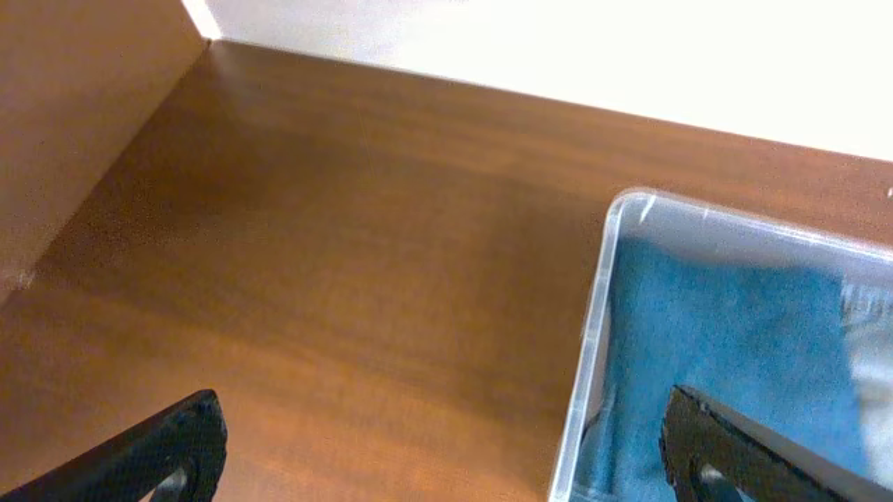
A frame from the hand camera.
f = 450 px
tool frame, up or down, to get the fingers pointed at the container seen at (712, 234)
In the gripper's frame, the vertical direction toward the container seen at (712, 234) is down.
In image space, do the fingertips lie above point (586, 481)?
Yes.
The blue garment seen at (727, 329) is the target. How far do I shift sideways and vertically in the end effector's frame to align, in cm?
In the tool frame, pointing the fingers straight at the blue garment seen at (727, 329) calls for a shift of 20.8 centimeters to the right and 12.7 centimeters down.
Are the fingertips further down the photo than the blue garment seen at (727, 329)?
Yes.
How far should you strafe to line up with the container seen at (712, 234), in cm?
Roughly 22.7 centimeters to the right for the container seen at (712, 234).
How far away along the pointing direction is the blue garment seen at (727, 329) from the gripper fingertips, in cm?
Still 20.5 centimeters.
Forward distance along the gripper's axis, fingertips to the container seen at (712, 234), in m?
0.283 meters ahead.
